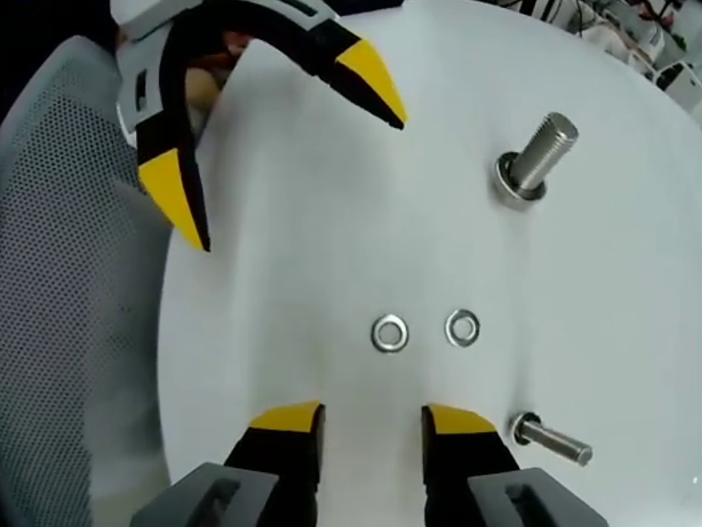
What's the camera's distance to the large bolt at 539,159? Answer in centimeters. 11.3 cm
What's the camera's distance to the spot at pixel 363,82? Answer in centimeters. 11.6 cm
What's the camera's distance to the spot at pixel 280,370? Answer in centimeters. 13.7 cm
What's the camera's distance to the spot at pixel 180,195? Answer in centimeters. 10.2 cm
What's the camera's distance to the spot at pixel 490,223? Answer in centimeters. 15.0 cm
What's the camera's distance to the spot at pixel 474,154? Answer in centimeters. 16.5 cm
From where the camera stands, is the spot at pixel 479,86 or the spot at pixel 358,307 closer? The spot at pixel 358,307
